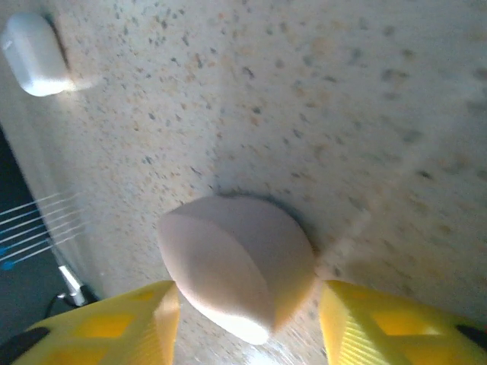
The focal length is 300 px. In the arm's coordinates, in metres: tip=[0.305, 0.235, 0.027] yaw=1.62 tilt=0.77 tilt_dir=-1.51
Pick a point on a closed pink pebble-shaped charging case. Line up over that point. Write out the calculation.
Closed pink pebble-shaped charging case: pixel (237, 266)
Spot straight below the gripper: (249, 296)
Offset right in the picture ≈ 0.002 m
Offset up in the picture ≈ 0.017 m
Picture right, in the arm's axes = (cos(yaw), sin(yaw)) = (cos(1.62), sin(1.62)) = (-0.049, 0.999)
Picture up, in the arm's axes = (-sin(yaw), cos(yaw)) = (-0.999, -0.049)
Move = offset right · picture right + offset up · picture up = 0.002 · (-0.049, 0.999) + 0.017 · (-0.999, -0.049) = (-0.017, 0.001) m
New position = tip + move = (0.305, 0.235) + (-0.017, 0.001) = (0.288, 0.236) m
Distance to move = √((-0.017)² + 0.001²) = 0.017 m
Lined up already (within 0.02 m)? 0.017 < 0.02, so yes
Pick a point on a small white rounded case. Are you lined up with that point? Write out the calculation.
Small white rounded case: pixel (34, 53)
Spot straight below the gripper: (249, 296)
Offset right in the picture ≈ -0.166 m
Offset up in the picture ≈ 0.066 m
Picture right, in the arm's axes = (cos(yaw), sin(yaw)) = (cos(1.62), sin(1.62)) = (-0.049, 0.999)
Picture up, in the arm's axes = (-sin(yaw), cos(yaw)) = (-0.999, -0.049)
Move = offset right · picture right + offset up · picture up = -0.166 · (-0.049, 0.999) + 0.066 · (-0.999, -0.049) = (-0.058, -0.169) m
New position = tip + move = (0.305, 0.235) + (-0.058, -0.169) = (0.247, 0.066) m
Distance to move = √((-0.058)² + (-0.169)²) = 0.179 m
Lined up (within 0.02 m)? 0.179 ≥ 0.02, so no
